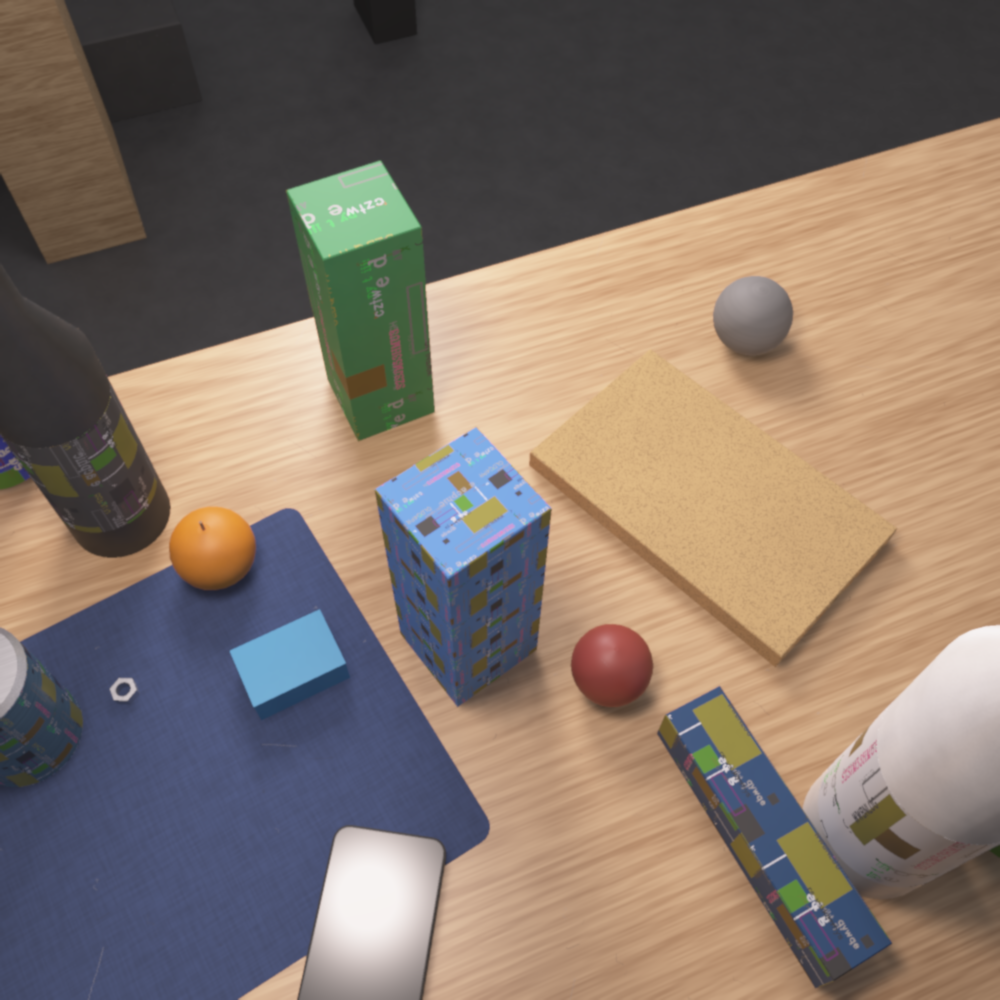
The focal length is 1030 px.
Q: Can you measure the point at <379, 200> to the ball located at <753, 315> (centimetres)?
A: ~32.7 cm
Q: Is it the box located at <713, 503> or the point at <23, 668> that's farther from the camera?
A: Looks like the box located at <713, 503>.
Q: Which one is deeper in the image, the point at <379, 200> or the ball located at <753, 315>?
A: The ball located at <753, 315> is further away.
Q: Which is farther from the spot the photo was taken from, the point at <795, 851> or the point at <218, 326>?
A: The point at <218, 326>, it's more distant.
